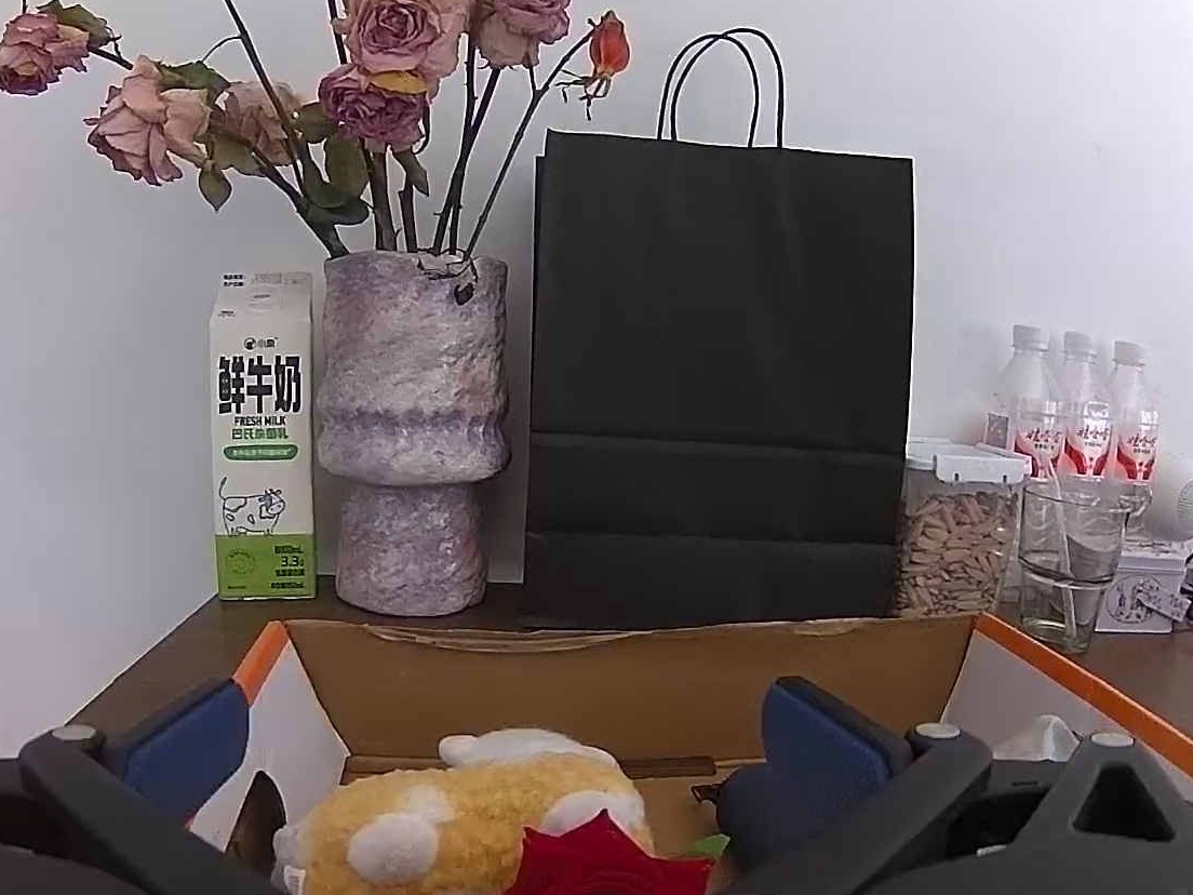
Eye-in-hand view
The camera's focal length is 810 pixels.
Quick one: in the image, is the milk carton at <264, 358> right of the black paper bag at <720, 299> or left of it?
Answer: Left
The yellow plush toy doesn't move. Which way, right or left, does the black paper bag at <720, 299> need to travel in the image to reach it?
Answer: Left
Tell me the move, in the camera's own directions (left/right, up/down, forward/back), that brings the milk carton at <264, 358> to where the bottle at <1086, 427> is. Measure in millimeters.
Answer: 651 mm to the right, then 39 mm down, then 16 mm forward
For the milk carton at <264, 358> to reach the yellow plush toy, which depth direction relative to the camera is needed: farther or closer?
Answer: Closer
If the yellow plush toy stays put, does the black paper bag at <720, 299> need a nudge closer to the camera or farther from the camera to meet it?
Answer: Closer
